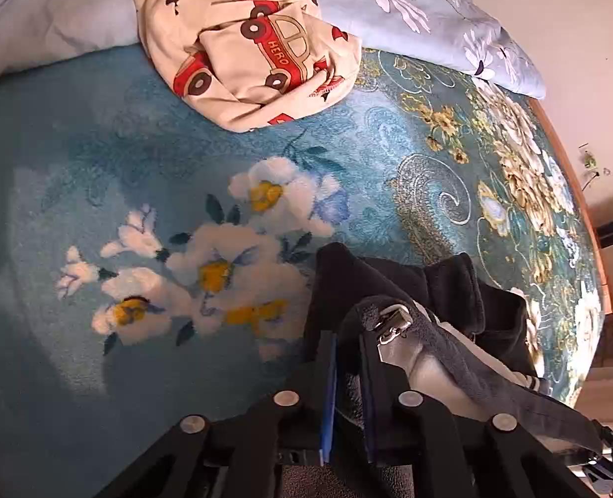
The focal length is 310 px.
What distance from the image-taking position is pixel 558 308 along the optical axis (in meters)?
0.394

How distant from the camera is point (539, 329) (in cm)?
35.3

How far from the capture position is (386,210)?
0.277 metres

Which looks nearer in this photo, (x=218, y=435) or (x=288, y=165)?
(x=218, y=435)

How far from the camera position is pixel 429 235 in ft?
0.958

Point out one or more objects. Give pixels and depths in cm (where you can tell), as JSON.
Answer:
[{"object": "dark fleece garment", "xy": [388, 277]}, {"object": "car-print cloth", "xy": [249, 34], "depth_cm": 21.5}, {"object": "teal floral blanket", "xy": [150, 158], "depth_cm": 19.8}]

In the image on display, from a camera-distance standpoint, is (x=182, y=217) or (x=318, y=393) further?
(x=182, y=217)

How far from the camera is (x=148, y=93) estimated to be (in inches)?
8.15

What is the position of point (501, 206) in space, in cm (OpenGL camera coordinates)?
(28.5, 6.6, -38.4)

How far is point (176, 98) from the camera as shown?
21.7cm

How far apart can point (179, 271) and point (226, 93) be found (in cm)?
14.2

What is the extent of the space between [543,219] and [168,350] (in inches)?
24.63

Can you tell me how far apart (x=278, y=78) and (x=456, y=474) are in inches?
10.48

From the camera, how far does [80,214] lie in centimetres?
16.6

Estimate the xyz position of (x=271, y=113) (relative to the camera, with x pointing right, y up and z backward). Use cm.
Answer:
(-3.0, 10.7, -22.7)

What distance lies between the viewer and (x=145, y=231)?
0.186 meters

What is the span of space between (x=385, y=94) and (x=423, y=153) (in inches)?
3.46

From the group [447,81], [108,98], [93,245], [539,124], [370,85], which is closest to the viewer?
[93,245]
